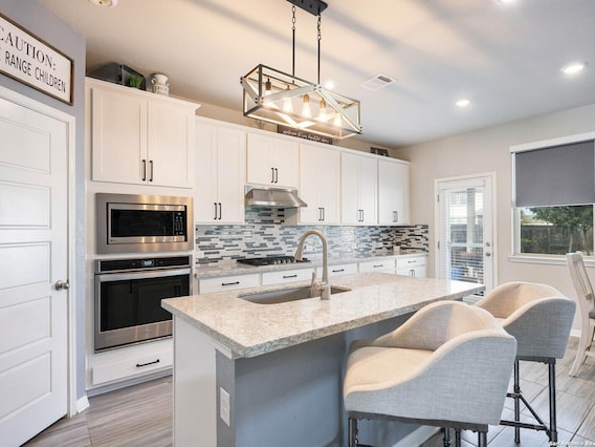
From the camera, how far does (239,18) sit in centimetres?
213

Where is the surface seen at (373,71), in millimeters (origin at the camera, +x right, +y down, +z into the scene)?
(656, -1306, 2835)

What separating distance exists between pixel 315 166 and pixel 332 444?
10.3ft

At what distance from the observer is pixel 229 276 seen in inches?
123

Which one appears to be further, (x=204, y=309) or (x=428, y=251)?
(x=428, y=251)

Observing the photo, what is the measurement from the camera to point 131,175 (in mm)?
2652

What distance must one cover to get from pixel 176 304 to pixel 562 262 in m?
4.25

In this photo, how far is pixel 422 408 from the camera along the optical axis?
107cm

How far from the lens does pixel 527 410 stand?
220 cm

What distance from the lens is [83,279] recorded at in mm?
2353

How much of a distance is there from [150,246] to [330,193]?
233 cm

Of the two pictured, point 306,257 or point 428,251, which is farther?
point 428,251

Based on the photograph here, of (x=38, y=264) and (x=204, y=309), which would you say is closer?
(x=204, y=309)

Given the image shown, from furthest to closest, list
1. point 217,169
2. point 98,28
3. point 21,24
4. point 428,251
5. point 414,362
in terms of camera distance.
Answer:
1. point 428,251
2. point 217,169
3. point 98,28
4. point 21,24
5. point 414,362

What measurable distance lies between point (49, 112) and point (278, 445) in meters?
2.28

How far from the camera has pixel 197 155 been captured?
10.5 ft

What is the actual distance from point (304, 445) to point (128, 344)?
70.2 inches

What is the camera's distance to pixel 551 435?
1.70m

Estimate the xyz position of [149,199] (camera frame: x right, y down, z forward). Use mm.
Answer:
(-1199, -191, 2704)

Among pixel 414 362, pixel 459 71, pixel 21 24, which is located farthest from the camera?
pixel 459 71

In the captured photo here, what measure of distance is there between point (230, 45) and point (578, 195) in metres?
3.99

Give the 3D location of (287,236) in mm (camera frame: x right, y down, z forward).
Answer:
(-126, 169, 4274)

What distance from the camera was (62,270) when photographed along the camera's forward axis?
2200 millimetres
